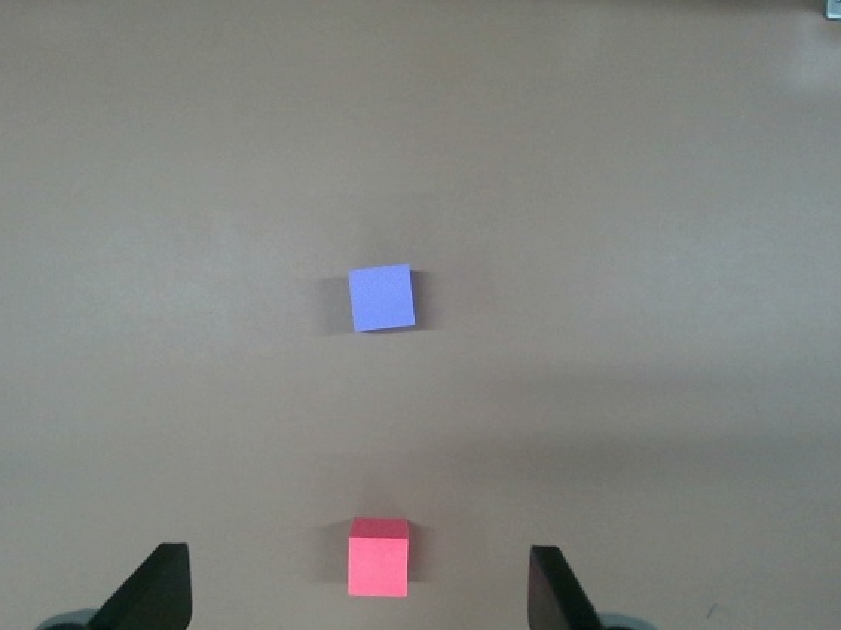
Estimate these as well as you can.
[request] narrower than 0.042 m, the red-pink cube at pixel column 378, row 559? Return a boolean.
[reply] False
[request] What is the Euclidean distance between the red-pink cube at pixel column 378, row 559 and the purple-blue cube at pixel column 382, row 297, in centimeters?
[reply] 26.4 cm.
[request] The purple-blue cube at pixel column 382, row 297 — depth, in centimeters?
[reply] 56.8 cm.
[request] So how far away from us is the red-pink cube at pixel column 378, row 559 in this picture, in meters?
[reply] 0.584 m.
